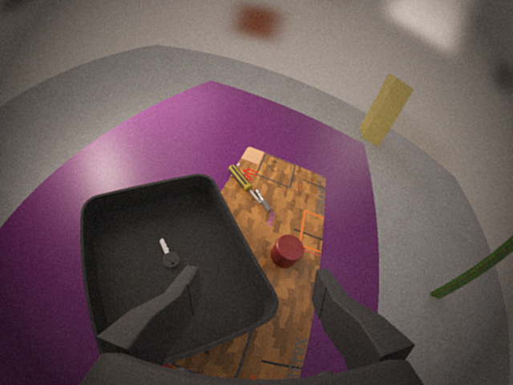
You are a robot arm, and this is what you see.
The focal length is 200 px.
Relative to the jaws, the side-to-side position of pixel (247, 247) is 1.6 cm to the left.
Relative to the jaws, the side-to-side position of the key is 13.4 cm to the left.
Relative to the jaws, the side-to-side position of the tray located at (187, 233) is 11.6 cm to the left.
Relative to the jaws, the side-to-side position of the plug is 1.0 cm to the right.
Relative to the jaws, the side-to-side position of the screwdriver is 3.4 cm to the left.
